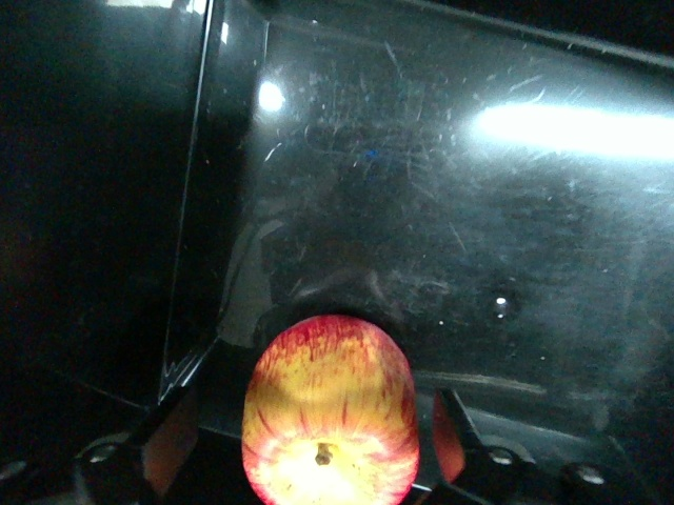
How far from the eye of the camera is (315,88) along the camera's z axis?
165 millimetres

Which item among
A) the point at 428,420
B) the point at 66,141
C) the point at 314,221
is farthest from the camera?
the point at 428,420

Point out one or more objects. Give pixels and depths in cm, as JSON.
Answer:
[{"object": "apple", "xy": [329, 411], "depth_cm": 13.3}]

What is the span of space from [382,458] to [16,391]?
11.4 centimetres

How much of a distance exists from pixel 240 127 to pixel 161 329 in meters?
0.104

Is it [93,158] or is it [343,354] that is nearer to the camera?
[93,158]

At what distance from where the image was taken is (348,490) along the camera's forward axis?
0.139 metres

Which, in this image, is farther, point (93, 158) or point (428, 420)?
point (428, 420)

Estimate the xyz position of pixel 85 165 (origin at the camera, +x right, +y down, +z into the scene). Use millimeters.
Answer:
(-77, -28, 122)

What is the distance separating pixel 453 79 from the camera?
6.24 inches

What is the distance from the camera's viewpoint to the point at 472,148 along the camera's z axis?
0.165 meters

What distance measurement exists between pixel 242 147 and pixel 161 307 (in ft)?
0.276

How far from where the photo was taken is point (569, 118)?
0.158 m

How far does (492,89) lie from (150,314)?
0.565 feet

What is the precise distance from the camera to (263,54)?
16.3cm

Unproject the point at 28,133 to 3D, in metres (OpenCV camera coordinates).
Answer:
(-0.078, -0.031, 0.101)

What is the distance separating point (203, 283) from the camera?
0.638ft

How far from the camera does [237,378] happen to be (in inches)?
8.20
